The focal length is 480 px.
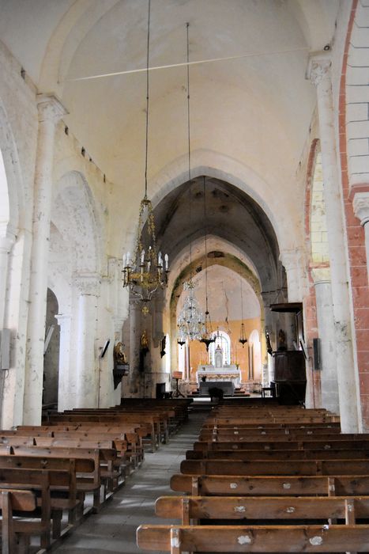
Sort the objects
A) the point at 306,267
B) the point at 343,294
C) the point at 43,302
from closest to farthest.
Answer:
the point at 343,294
the point at 43,302
the point at 306,267

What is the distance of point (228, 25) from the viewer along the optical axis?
10719mm

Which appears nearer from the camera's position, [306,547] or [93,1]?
[306,547]

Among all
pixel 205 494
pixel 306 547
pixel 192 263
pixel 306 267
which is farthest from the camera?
pixel 192 263

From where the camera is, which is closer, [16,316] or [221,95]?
[16,316]

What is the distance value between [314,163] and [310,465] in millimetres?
8058

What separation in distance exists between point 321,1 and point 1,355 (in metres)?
7.68

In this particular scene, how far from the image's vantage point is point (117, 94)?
12070mm

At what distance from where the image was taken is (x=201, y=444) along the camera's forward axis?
4.75 meters

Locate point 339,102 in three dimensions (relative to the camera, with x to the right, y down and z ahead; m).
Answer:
(2.32, -2.61, 7.21)

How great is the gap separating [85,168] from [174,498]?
33.7ft

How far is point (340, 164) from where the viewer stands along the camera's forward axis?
7.21m

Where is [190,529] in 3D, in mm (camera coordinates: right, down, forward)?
(24, 1099, 2096)

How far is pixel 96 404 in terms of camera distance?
12414mm

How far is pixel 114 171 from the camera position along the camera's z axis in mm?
13703

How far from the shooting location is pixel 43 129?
29.7ft

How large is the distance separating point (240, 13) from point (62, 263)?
27.1ft

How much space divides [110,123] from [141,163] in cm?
165

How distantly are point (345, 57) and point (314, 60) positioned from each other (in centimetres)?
100

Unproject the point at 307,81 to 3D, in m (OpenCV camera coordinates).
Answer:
(2.51, -3.99, 9.82)

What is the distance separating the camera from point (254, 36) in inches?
414

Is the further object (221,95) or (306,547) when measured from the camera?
(221,95)

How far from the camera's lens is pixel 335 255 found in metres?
7.21
